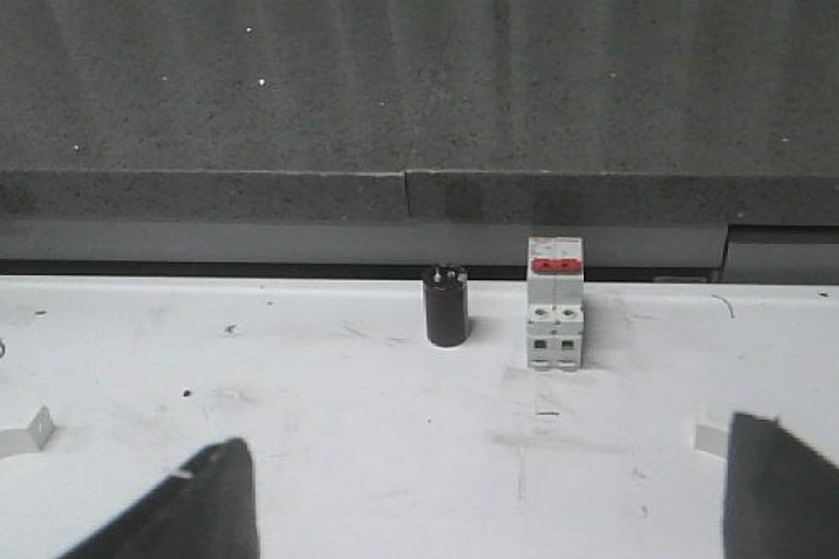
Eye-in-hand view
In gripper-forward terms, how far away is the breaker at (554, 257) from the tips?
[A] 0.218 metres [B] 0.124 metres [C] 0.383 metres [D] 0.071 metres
C
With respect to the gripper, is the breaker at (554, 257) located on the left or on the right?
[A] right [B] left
A
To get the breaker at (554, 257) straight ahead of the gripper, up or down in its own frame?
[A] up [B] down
B
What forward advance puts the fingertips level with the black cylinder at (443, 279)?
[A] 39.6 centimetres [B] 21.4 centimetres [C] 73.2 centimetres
A
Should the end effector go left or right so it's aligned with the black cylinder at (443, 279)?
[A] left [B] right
A
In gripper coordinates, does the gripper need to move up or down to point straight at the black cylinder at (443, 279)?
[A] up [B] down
B
